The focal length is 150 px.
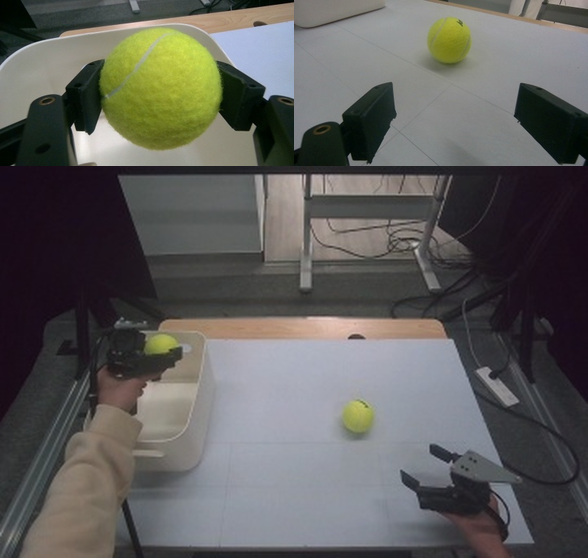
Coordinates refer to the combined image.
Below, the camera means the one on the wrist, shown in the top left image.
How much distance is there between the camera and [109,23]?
54.59 inches

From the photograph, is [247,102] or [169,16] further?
[169,16]

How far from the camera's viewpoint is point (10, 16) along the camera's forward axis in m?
0.970

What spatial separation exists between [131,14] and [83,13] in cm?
45.8

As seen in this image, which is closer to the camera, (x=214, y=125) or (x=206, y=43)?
(x=206, y=43)

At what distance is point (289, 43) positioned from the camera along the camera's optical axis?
1.242 ft

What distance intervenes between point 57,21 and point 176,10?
1.163m

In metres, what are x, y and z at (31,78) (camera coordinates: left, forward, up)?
(0.105, 0.135, 0.004)

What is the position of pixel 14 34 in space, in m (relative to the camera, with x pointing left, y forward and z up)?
(0.943, 1.061, 0.348)

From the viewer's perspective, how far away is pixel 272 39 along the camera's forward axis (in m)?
0.380

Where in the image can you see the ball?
(161,88)

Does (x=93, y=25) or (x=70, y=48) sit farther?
(x=93, y=25)

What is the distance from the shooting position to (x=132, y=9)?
148.2cm

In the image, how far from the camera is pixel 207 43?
14.6 centimetres

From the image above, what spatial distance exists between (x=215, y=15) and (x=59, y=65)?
1.510 feet

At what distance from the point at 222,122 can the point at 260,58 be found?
26.8 centimetres

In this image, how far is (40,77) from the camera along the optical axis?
0.469 feet

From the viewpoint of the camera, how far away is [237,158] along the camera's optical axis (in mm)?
148
